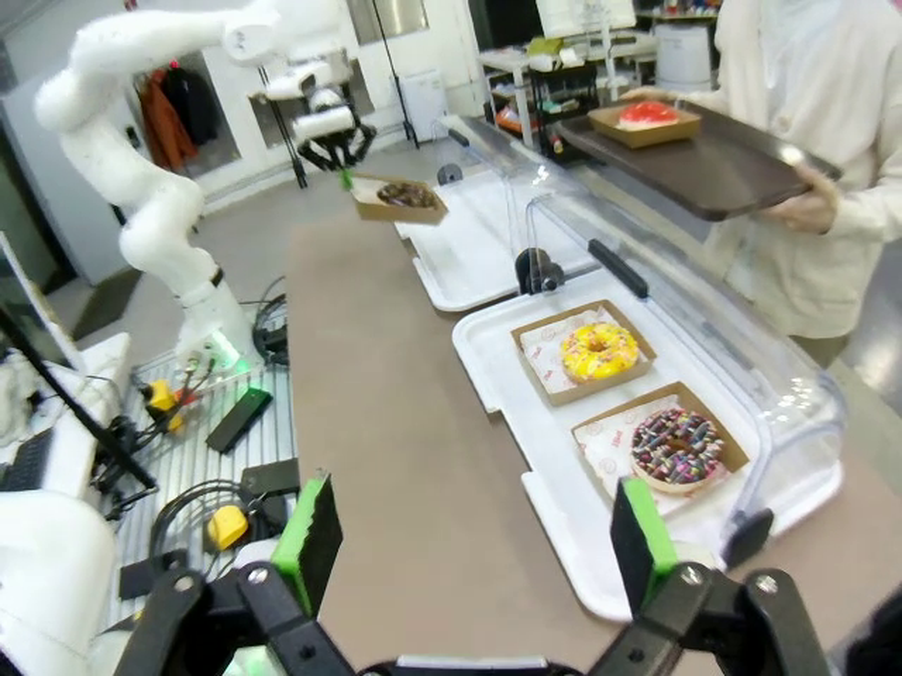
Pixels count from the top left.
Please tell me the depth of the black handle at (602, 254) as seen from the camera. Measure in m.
About 0.453 m
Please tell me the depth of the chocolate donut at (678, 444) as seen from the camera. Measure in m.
About 0.462 m
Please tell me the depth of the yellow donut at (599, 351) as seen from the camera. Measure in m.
About 0.598 m
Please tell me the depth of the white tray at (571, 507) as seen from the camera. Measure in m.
About 0.477 m
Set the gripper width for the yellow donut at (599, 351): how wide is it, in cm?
About 8.9 cm
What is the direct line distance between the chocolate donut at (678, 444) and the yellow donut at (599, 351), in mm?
About 169 mm
